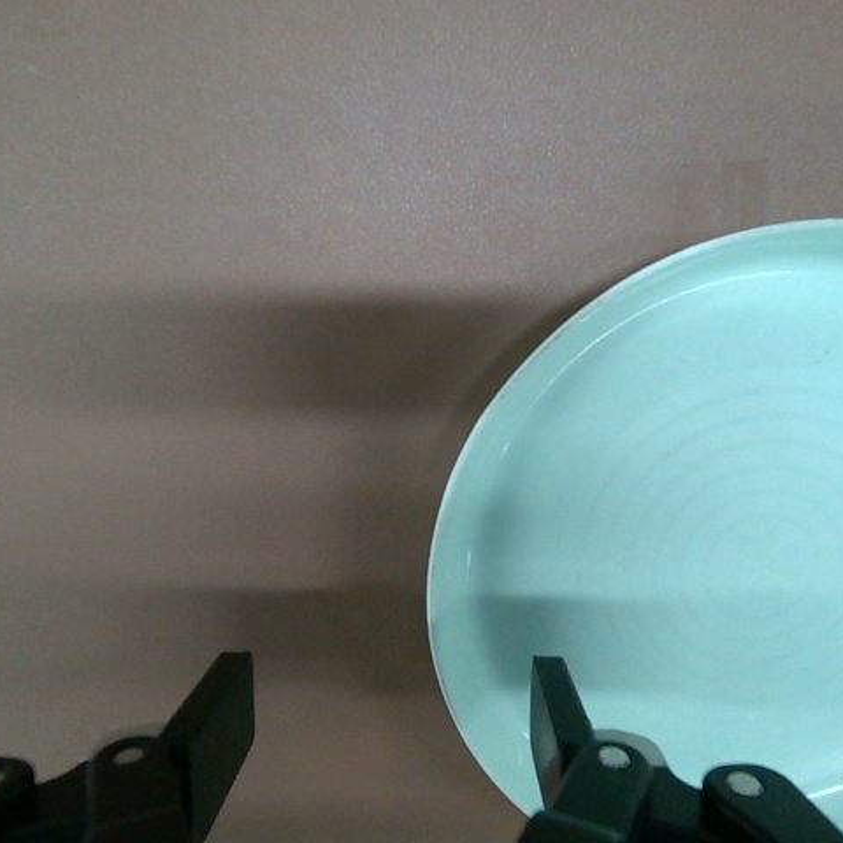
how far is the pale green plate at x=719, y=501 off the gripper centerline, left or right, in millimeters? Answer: Just about 87 millimeters to the right.
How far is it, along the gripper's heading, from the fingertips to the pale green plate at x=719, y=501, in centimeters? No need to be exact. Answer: The pale green plate at x=719, y=501 is 2 centimeters ahead.
